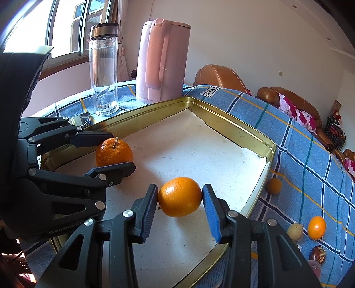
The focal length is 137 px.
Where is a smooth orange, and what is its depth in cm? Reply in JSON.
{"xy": [179, 197], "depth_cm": 10.0}
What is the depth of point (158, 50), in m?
0.201
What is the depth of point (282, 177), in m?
0.193
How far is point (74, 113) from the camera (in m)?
0.263
